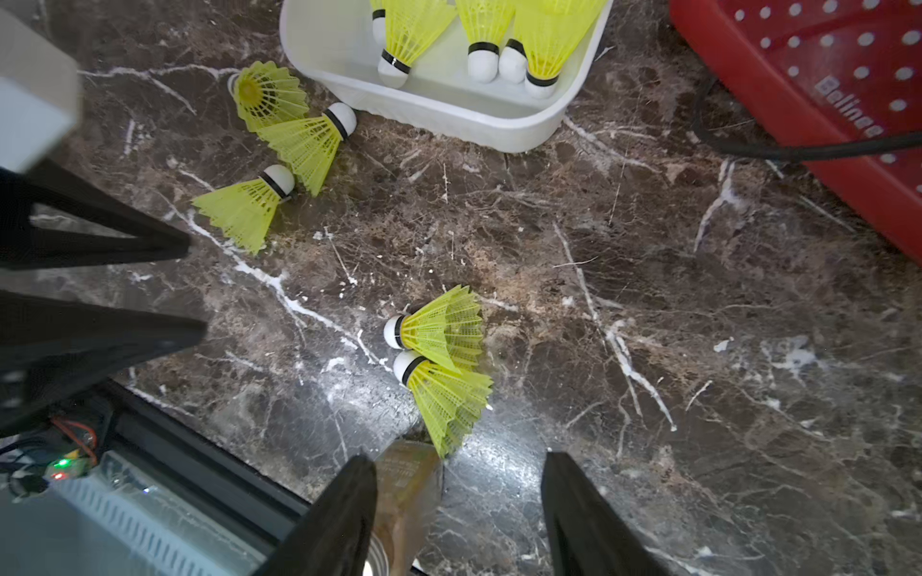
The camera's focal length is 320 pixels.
In this picture, the white storage box at x=328, y=51 is left of the gripper or right? Answer: Left, judging by the image.
With respect to the gripper, is the neon yellow shuttlecock at x=238, y=207 located on the left or on the right? Answer: Left, I think.
For the neon yellow shuttlecock at x=238, y=207, give the up-or-down offset from the gripper's boresight in the wrist image. In cm, please. Answer: Nudge it 2.0 cm up.
What's the remaining forward stroke to the white storage box at x=328, y=51 (cm)? Answer: Something like 29.5 cm.
According to the camera on the gripper, do we move up or down to point at the white storage box at x=328, y=51? Answer: Up, in the camera frame.
